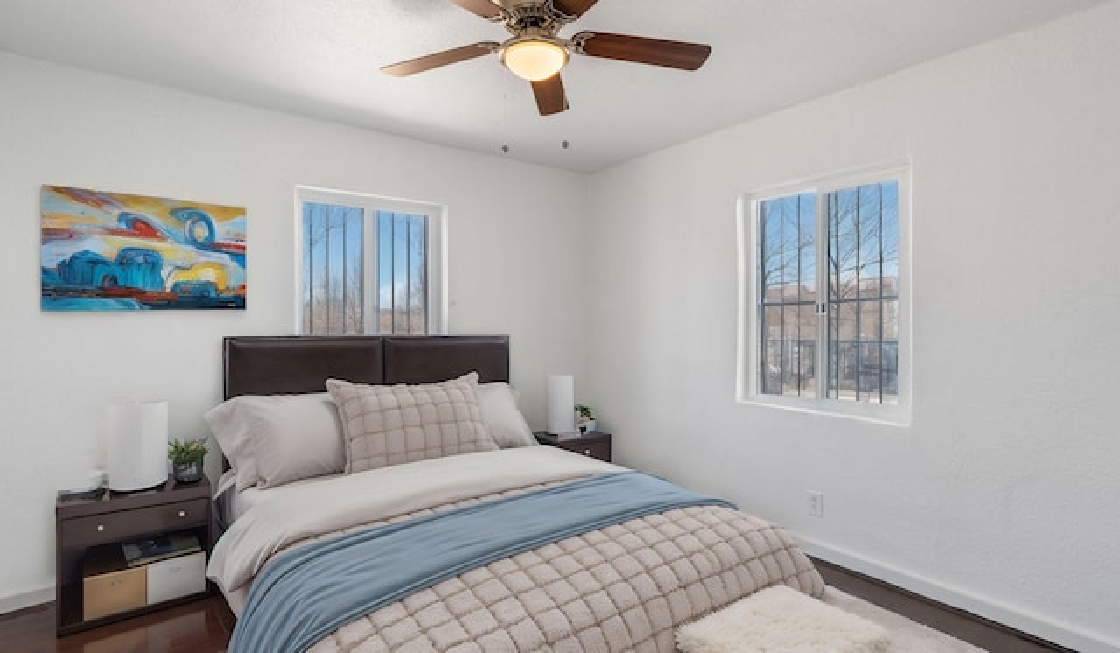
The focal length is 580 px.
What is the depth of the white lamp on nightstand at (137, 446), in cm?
255.3
